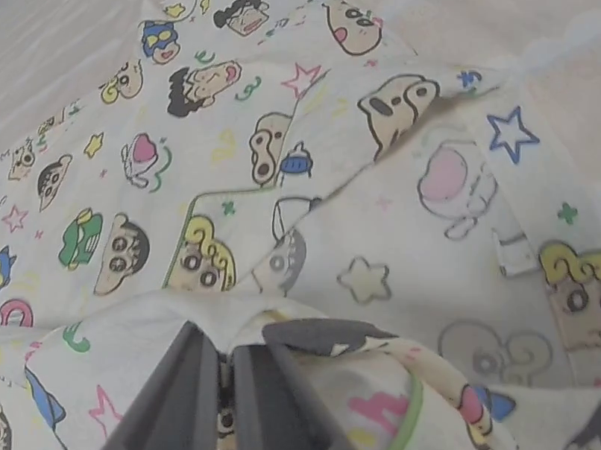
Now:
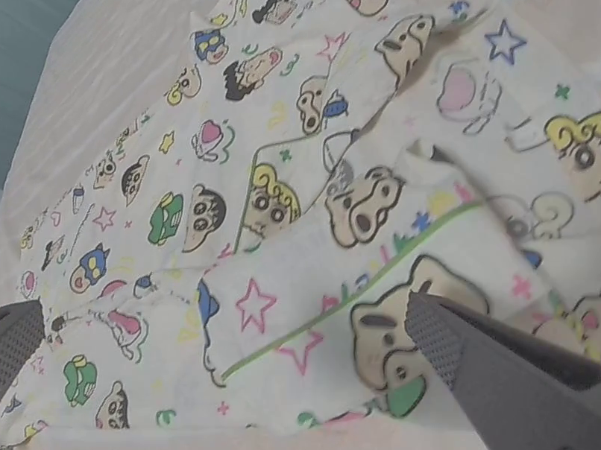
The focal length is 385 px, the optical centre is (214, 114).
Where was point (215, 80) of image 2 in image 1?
[158, 85]
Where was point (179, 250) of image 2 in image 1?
[90, 288]
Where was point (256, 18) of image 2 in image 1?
[218, 20]
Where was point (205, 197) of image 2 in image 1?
[127, 231]
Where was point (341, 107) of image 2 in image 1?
[304, 165]
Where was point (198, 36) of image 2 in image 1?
[148, 25]
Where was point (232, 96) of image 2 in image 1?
[175, 110]
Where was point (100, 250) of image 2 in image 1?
[6, 255]
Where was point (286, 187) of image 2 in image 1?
[223, 247]
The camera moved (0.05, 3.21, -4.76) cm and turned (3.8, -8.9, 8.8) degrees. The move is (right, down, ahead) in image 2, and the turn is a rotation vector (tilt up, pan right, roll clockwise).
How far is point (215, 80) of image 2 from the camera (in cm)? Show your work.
Match in image 1: (158, 85)
Lens distortion: small
With the camera's turn undone = (158, 85) rotated by (-3.8, 8.9, -8.8) degrees = (216, 115)
Shift in y = 115 - 80 = 35 px
Pixels from centre = 115 - 114 = 1 px
Depth = (focal length * move down - pixels from centre * move ahead) / shift = (385 * 3.21 - 1 * (-4.76)) / 35 = (1235.85 - (-4.76)) / 35 = 1240.61 / 35 = 35.4 cm
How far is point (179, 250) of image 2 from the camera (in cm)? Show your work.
Match in image 1: (90, 288)
Lens distortion: too large to triangulate
Depth: about 28.0 cm
